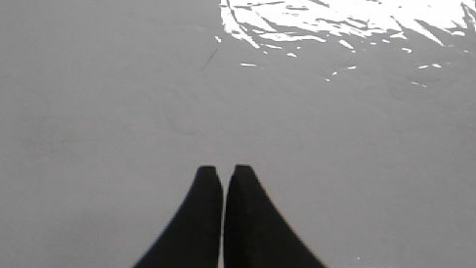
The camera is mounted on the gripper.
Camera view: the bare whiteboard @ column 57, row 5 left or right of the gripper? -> To line up with the bare whiteboard @ column 57, row 5, the gripper must shift left.
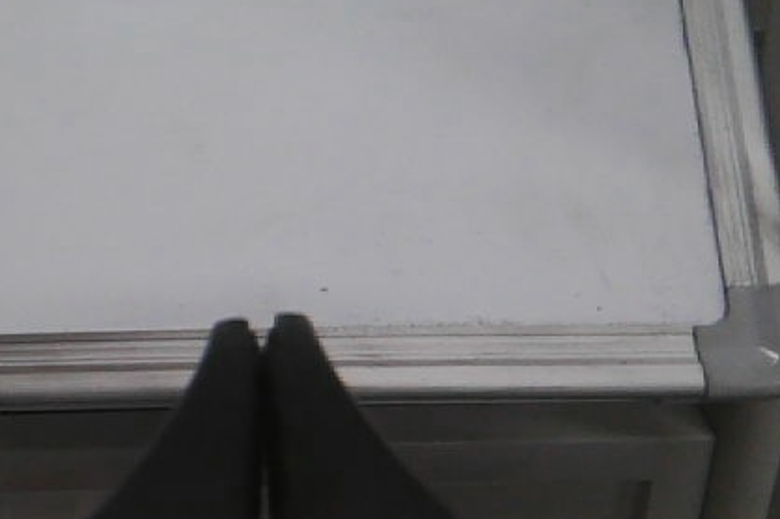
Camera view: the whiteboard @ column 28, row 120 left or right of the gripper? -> To line up with the whiteboard @ column 28, row 120, the gripper must shift left.
